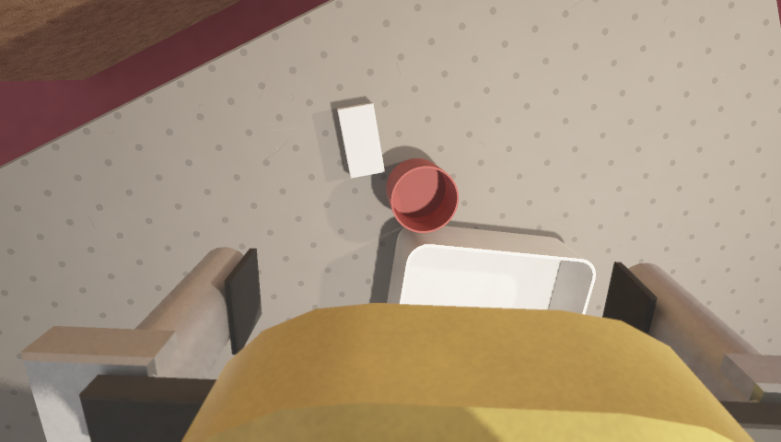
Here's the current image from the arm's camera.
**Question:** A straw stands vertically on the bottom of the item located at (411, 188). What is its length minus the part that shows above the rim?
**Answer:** approx. 0.041 m

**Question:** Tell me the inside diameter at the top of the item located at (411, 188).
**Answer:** approx. 0.058 m

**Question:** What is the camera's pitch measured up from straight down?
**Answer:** approx. 19°

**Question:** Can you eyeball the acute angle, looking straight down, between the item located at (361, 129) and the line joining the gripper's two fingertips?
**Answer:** approx. 79°

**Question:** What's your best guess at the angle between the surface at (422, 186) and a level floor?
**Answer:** approx. 0°

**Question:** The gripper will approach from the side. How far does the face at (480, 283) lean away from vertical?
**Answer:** approx. 90°

